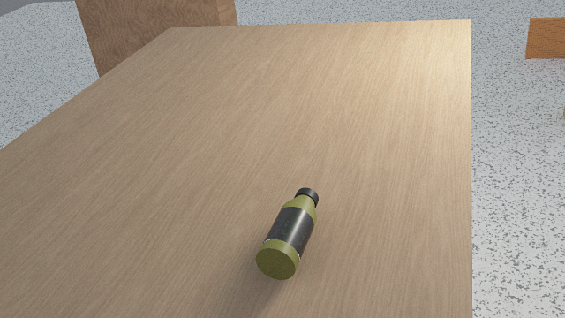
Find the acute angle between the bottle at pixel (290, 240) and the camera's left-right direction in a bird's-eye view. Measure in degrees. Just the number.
71

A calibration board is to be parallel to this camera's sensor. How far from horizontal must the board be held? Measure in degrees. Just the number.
59

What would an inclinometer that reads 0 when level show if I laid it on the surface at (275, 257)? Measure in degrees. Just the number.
90

